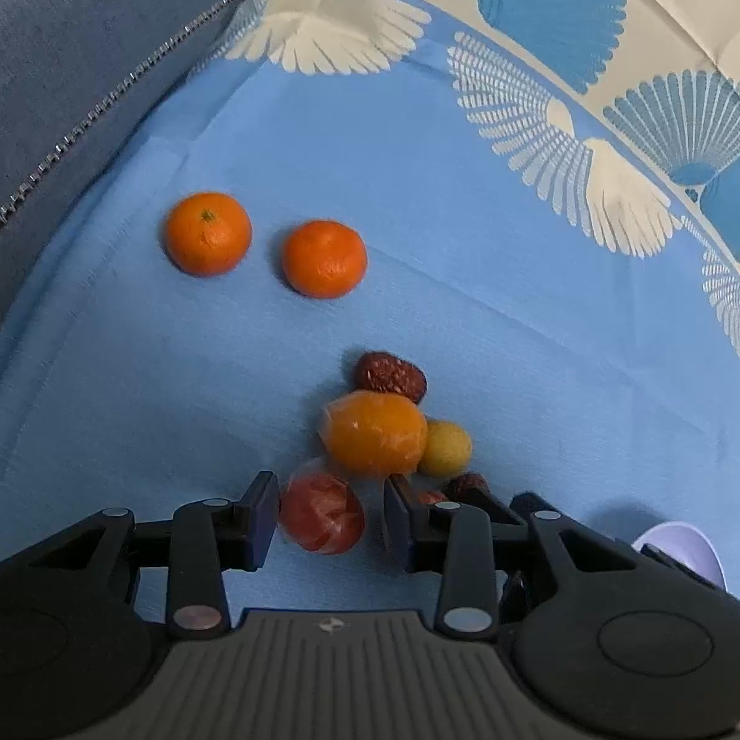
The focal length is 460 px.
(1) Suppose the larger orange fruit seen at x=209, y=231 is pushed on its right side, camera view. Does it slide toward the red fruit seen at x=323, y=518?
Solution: no
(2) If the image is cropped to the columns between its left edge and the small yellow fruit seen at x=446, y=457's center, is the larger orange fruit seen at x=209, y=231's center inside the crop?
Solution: yes
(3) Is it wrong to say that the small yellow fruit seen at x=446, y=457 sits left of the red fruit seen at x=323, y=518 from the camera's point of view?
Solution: yes
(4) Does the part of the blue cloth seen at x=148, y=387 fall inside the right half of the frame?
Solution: no
